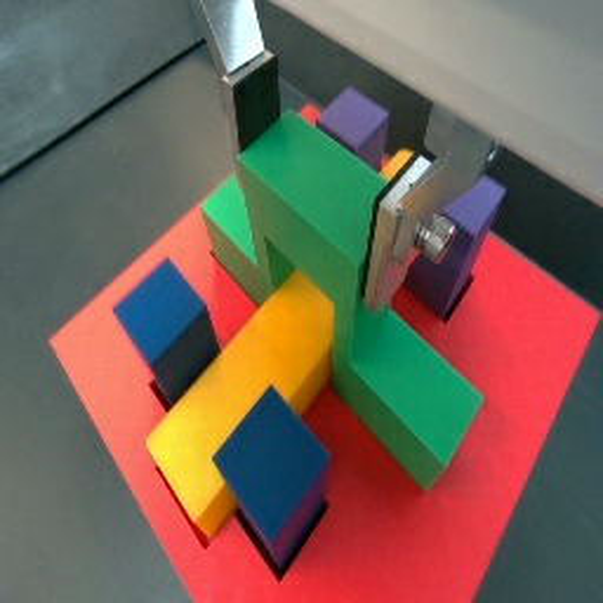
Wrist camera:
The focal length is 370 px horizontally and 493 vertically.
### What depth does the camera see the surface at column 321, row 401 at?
about 196 millimeters

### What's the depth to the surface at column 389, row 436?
about 174 millimeters

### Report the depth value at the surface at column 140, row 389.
about 201 millimeters

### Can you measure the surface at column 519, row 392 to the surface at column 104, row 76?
about 439 millimeters

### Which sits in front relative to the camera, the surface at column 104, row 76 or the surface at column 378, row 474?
the surface at column 378, row 474

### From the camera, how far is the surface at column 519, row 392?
about 193 millimeters

